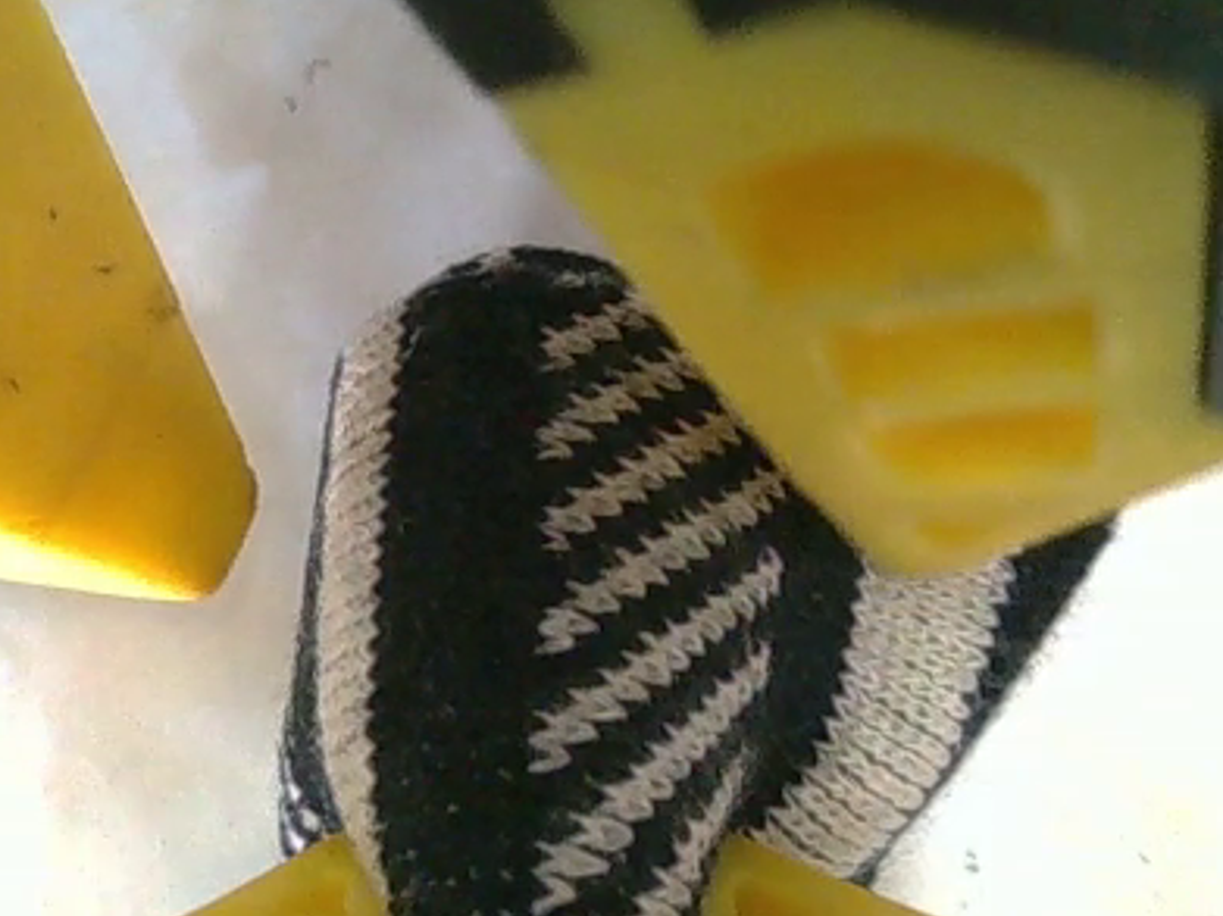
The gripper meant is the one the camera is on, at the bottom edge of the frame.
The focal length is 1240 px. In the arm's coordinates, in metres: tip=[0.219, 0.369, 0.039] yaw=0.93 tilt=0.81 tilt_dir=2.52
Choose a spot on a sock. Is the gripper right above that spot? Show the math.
Sock: at (592, 651)
Where the gripper would land: (499, 912)
Gap right in the picture: about 0.007 m
Gap up in the picture: about 0.016 m
Picture right, in the arm's axes = (cos(yaw), sin(yaw)) = (cos(0.93), sin(0.93)) = (0.598, 0.802)
Picture up, in the arm's axes = (-sin(yaw), cos(yaw)) = (-0.802, 0.598)
Move = gap right * picture right + gap up * picture up = 0.007 * (0.598, 0.802) + 0.016 * (-0.802, 0.598) = (-0.009, 0.015) m
Target = tip + move = (0.219, 0.369) + (-0.009, 0.015) = (0.210, 0.384) m
Length of the move = sqrt((-0.009)^2 + 0.015^2) = 0.017 m
Lined up (within 0.02 m)? 0.017 < 0.02, so yes
